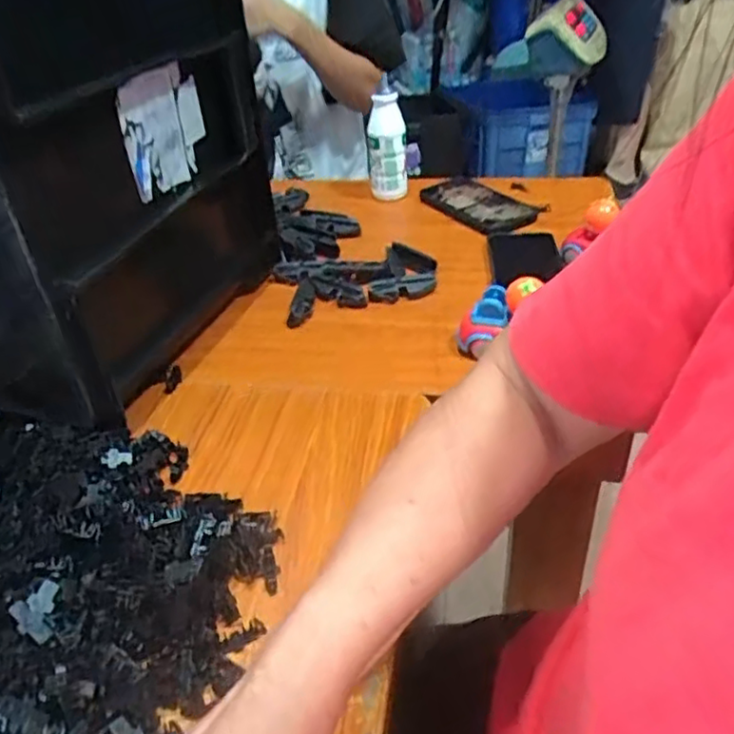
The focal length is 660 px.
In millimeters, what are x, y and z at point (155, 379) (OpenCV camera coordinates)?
(-199, 12, 622)

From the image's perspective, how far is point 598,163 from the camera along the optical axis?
2.596 metres

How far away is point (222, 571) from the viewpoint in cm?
42.4

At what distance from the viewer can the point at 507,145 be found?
2473 mm

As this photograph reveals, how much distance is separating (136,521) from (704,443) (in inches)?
13.71

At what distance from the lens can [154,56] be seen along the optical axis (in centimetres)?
53.2

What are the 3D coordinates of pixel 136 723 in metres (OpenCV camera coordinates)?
(-0.120, 0.186, 0.345)

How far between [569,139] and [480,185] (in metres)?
1.788

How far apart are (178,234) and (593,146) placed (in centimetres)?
236.5

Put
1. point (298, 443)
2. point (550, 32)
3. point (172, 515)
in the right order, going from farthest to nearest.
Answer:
point (550, 32), point (298, 443), point (172, 515)

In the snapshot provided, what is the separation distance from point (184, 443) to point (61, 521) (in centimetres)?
14.2

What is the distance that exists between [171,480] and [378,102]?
0.617 m

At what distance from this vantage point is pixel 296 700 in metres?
0.253

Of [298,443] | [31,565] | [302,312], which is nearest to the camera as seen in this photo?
[31,565]

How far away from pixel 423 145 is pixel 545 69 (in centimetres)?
53.3

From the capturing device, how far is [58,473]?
461mm

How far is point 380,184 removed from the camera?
0.947 metres

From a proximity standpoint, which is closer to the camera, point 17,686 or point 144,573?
point 17,686

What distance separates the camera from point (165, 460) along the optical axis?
0.523m

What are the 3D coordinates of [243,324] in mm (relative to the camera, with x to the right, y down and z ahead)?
(-130, -45, 695)

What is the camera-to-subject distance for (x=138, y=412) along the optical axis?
23.06 inches

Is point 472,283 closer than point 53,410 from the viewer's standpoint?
No

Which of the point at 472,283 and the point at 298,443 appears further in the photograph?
the point at 472,283
